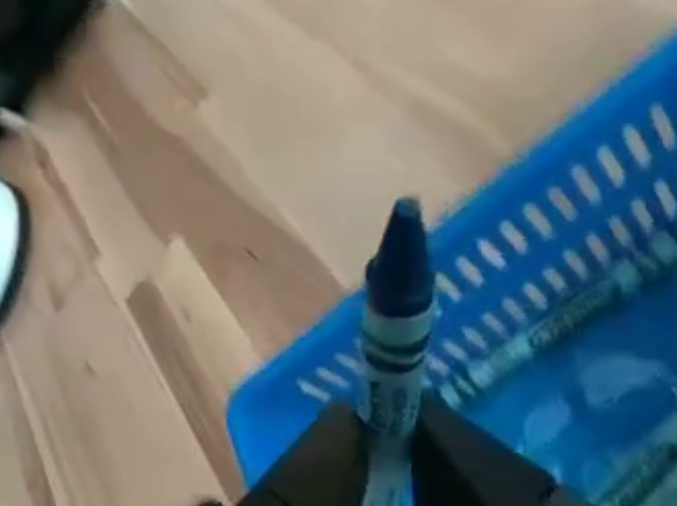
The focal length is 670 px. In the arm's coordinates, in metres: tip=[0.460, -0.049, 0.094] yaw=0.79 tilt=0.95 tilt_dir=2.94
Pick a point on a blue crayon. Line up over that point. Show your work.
Blue crayon: pixel (392, 323)
Spot straight below the gripper: (586, 486)
Offset right in the picture ≈ 0.017 m, ignoring height (the point only appears left of the landing spot because of the viewpoint)
Offset up in the picture ≈ 0.006 m
Picture right, in the arm's axes = (cos(yaw), sin(yaw)) = (cos(0.79), sin(0.79)) = (0.704, 0.710)
Picture up, in the arm's axes = (-sin(yaw), cos(yaw)) = (-0.710, 0.704)
Move = offset right * picture right + offset up * picture up = 0.017 * (0.704, 0.710) + 0.006 * (-0.710, 0.704) = (0.008, 0.016) m
Goal = tip + move = (0.460, -0.049) + (0.008, 0.016) = (0.468, -0.033) m
Length of the move = sqrt(0.008^2 + 0.016^2) = 0.018 m
Lined up to begin with (within 0.02 m)? 0.018 < 0.02, so yes
